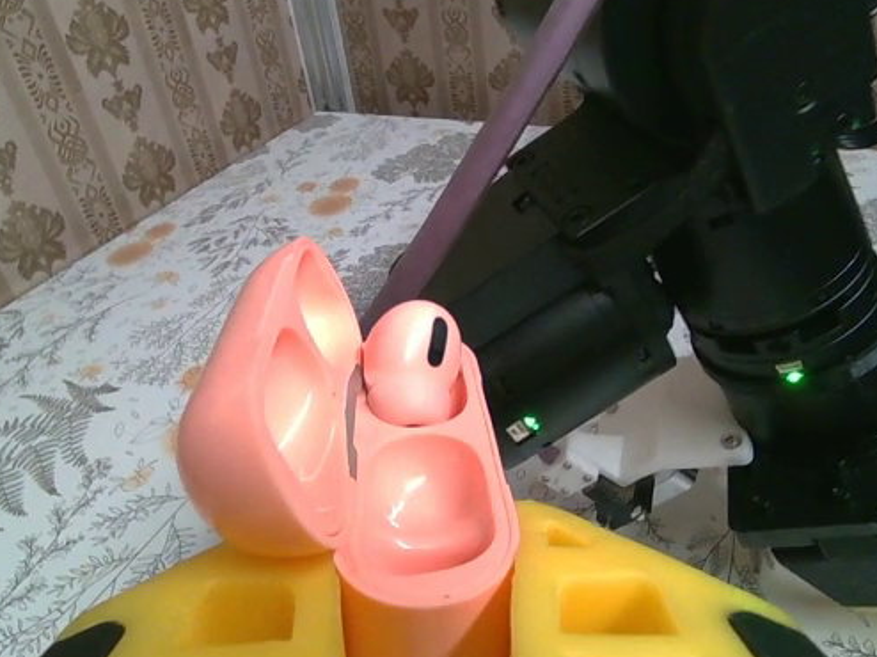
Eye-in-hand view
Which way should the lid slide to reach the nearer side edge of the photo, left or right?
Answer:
Left.
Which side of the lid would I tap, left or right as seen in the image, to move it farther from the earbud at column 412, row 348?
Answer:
Right.
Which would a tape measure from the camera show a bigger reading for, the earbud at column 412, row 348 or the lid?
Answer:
The earbud.
